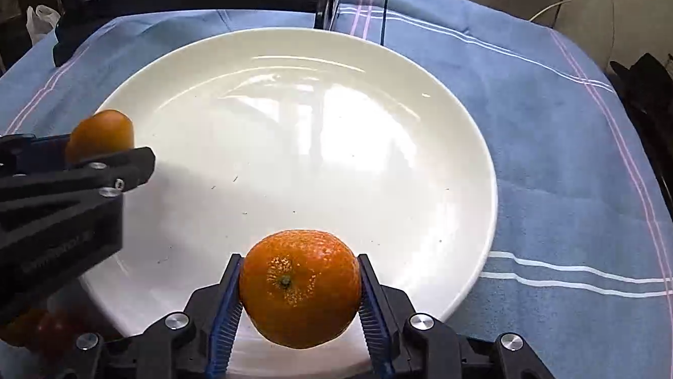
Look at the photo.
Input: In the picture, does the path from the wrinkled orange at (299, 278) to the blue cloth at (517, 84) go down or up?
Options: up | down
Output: up
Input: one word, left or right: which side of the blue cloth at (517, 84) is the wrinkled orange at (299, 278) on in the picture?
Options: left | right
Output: left
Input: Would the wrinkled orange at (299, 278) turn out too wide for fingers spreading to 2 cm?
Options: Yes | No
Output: Yes
